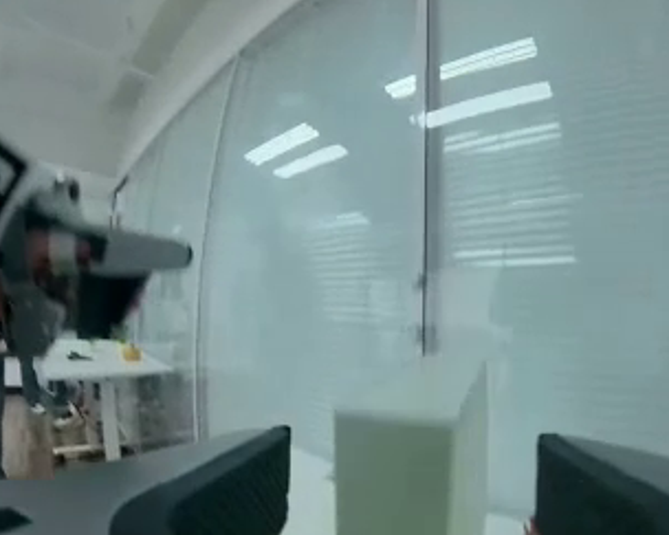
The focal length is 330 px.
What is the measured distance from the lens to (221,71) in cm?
171.0

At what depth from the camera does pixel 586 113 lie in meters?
0.457

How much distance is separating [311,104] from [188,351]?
1.117 metres

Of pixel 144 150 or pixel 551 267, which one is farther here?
pixel 144 150

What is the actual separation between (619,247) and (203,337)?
138.4 centimetres

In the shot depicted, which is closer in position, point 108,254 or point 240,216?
point 108,254

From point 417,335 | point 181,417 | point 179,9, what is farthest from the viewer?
point 179,9

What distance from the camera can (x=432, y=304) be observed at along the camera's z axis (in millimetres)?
642

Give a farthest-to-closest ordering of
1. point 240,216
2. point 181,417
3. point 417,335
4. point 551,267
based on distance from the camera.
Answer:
point 181,417 > point 240,216 > point 417,335 > point 551,267

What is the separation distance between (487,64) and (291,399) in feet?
3.221

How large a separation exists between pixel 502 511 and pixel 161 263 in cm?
63.5

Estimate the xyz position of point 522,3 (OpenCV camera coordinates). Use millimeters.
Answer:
(401, -621, 564)

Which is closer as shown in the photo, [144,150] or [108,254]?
[108,254]

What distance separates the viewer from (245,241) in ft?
3.883

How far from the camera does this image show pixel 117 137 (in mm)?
3816

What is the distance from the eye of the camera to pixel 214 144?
152.7 centimetres

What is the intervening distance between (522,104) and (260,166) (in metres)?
0.897

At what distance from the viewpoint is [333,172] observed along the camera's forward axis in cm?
90.5

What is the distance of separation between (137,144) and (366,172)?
3196 mm

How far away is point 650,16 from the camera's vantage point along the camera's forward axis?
0.361 m

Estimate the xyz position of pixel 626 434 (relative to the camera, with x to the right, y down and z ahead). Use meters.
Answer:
(0.433, 0.266, 0.353)

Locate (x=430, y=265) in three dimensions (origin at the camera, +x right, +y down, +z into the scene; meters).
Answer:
(0.194, -0.005, 0.658)

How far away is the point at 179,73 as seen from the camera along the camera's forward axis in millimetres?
2458
